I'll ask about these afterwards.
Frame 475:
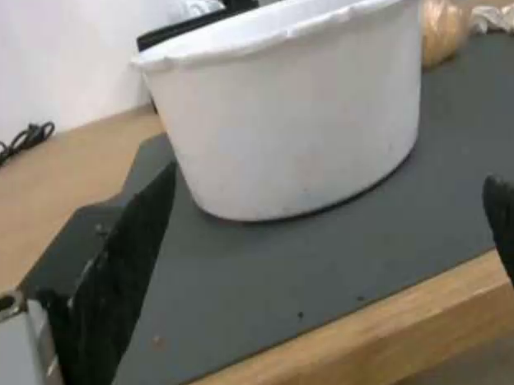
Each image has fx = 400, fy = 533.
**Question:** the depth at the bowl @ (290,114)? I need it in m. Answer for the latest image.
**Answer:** 0.231

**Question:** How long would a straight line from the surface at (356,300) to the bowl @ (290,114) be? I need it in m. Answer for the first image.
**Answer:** 0.088

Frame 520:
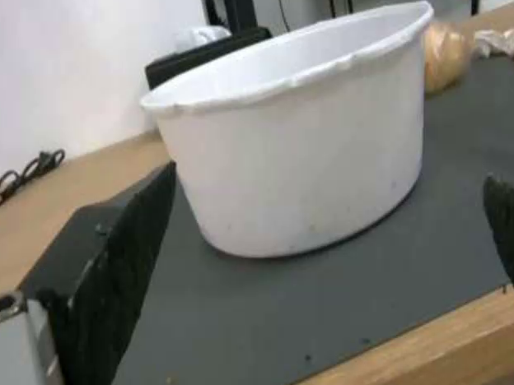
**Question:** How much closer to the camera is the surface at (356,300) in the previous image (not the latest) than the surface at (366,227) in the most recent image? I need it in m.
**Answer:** 0.077

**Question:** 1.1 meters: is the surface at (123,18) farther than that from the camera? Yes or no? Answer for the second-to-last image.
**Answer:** no

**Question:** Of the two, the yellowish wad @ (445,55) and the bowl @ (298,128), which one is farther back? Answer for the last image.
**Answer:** yellowish wad

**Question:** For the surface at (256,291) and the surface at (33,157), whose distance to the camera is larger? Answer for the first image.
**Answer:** surface at (33,157)

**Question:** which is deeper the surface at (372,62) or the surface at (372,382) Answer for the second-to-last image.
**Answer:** surface at (372,62)

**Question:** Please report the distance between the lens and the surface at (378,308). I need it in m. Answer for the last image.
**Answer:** 0.213

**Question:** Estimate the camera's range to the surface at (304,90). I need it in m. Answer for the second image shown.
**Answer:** 0.221

